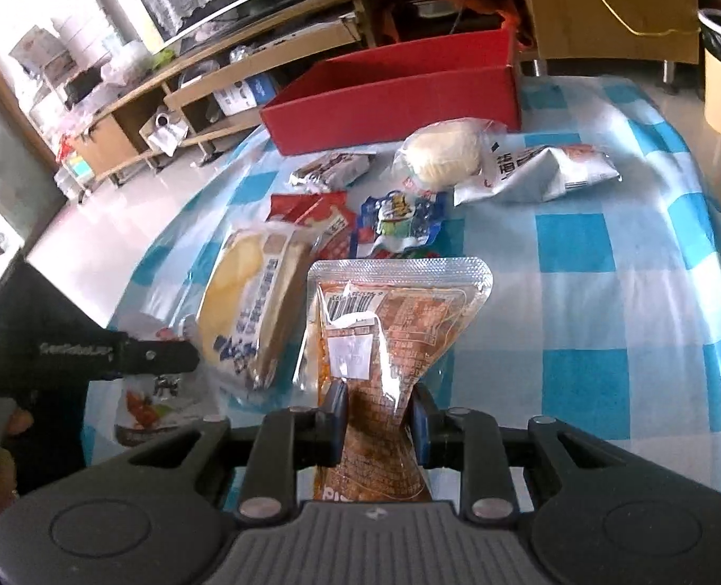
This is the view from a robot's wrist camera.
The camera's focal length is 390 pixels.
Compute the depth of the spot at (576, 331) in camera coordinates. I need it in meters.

Looks like 0.216 meters.

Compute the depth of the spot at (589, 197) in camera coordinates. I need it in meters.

Looks like 0.265 meters.

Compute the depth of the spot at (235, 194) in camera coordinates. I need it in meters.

Looks like 0.443 meters.

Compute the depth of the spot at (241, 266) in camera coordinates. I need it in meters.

Looks like 0.298 meters.

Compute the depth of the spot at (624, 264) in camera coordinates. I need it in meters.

Looks like 0.224 meters.

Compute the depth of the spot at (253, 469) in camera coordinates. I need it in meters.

Looks like 0.067 meters.

